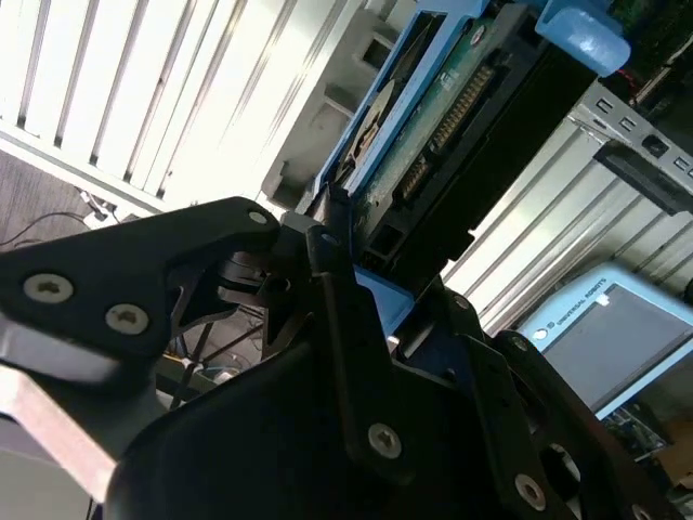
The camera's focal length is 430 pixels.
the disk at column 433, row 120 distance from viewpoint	12 cm.
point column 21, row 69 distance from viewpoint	44 cm.
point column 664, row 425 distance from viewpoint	191 cm.
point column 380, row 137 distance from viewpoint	16 cm.
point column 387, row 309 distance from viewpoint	13 cm.
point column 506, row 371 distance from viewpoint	10 cm.
